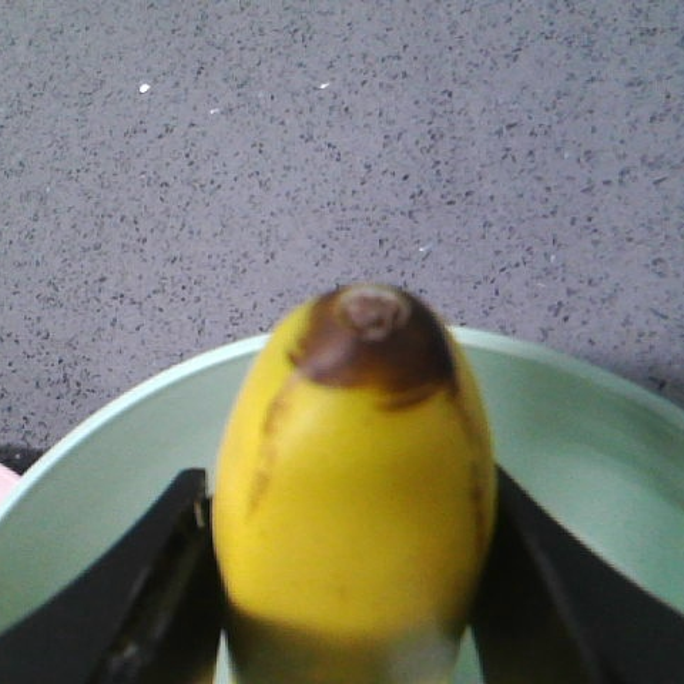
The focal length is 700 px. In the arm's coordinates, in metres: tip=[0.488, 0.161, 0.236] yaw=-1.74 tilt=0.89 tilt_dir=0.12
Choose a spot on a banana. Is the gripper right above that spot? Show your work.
Banana: at (352, 499)
Going straight down, the gripper lands at: (342, 518)
Error right in the picture ≈ 0.014 m
Error up in the picture ≈ -0.007 m (measured parallel to the ground, though from here the point appears above the landing spot)
Picture right, in the arm's axes = (cos(yaw), sin(yaw)) = (cos(-1.74), sin(-1.74)) = (-0.168, -0.986)
Picture up, in the arm's axes = (-sin(yaw), cos(yaw)) = (0.986, -0.168)
Move = error right × picture right + error up × picture up = 0.014 × (-0.168, -0.986) + (-0.007) × (0.986, -0.168) = (-0.009, -0.013) m
Goal = tip + move = (0.488, 0.161) + (-0.009, -0.013) = (0.479, 0.148) m
Length of the move = √((-0.009)² + (-0.013)²) = 0.016 m
Lined up (within 0.02 m)? 0.016 < 0.02, so yes
